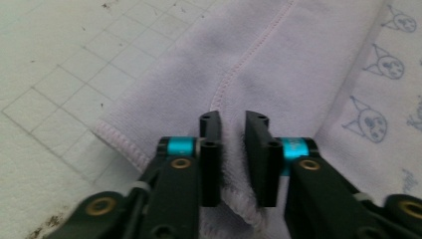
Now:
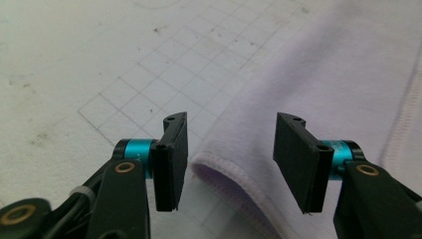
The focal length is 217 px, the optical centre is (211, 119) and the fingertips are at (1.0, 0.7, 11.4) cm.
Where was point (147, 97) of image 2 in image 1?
[96, 88]
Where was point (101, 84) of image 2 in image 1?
[34, 74]
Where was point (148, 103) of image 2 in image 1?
[98, 95]
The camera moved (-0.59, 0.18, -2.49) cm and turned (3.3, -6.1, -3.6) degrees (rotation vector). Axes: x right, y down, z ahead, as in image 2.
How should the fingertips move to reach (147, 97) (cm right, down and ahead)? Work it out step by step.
Same point in image 1: (96, 88)
Lens distortion: small
Corrected for the turn = (96, 88) rotated by (-3.3, 6.1, 3.6) degrees = (126, 96)
Disparity in x = 126 - 147 = -21 px
Pixels from centre = 126 - 211 = -85 px
Depth = (focal length · move right - pixels from centre · move ahead) / disparity = (217 · (-0.59) - (-85) · (-2.49)) / (-21) = (-128.03 - 211.65) / (-21) = -339.68 / (-21) = 16.2 cm
Right of the camera = (x - centre x) · depth / focal length = (147 - 211) · 16.2 / 217 = -4.8 cm
Down from the camera = (y - centre y) · depth / focal length = (97 - 119) · 16.2 / 217 = -1.6 cm
From the fingertips = (right, down, depth) - fingertips = (-4.8, -1.6, 16.2) - (1.0, 0.7, 11.4) = (-5.8, -2.3, 4.8) cm
If I closed now, would that point be between the fingertips? no
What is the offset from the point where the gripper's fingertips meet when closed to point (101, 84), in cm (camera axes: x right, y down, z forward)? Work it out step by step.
Same point in image 1: (34, 74)
Lens distortion: small
Corrected for the turn = (34, 74) rotated by (-3.3, 6.1, 3.6) degrees = (74, 80)
Disparity in x = 74 - 101 = -27 px
Pixels from centre = 74 - 211 = -137 px
Depth = (focal length · move right - pixels from centre · move ahead) / disparity = (217 · (-0.59) - (-137) · (-2.49)) / (-27) = (-128.03 - 341.13) / (-27) = -469.16 / (-27) = 17.4 cm
Right of the camera = (x - centre x) · depth / focal length = (101 - 211) · 17.4 / 217 = -8.8 cm
Down from the camera = (y - centre y) · depth / focal length = (84 - 119) · 17.4 / 217 = -2.8 cm
From the fingertips = (right, down, depth) - fingertips = (-8.8, -2.8, 17.4) - (1.0, 0.7, 11.4) = (-9.8, -3.5, 6.0) cm
If I closed now, would that point be between the fingertips? no
